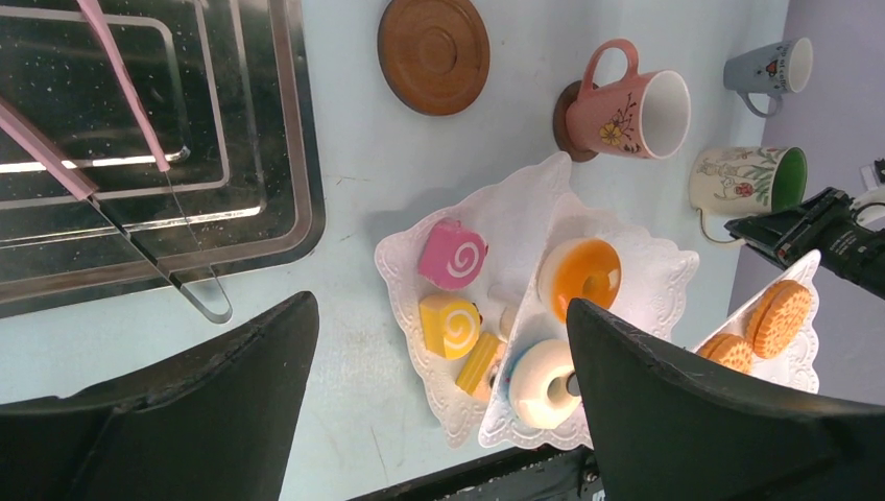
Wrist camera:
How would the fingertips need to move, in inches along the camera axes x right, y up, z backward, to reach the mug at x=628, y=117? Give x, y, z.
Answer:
[6.7, 5.6, -10.3]
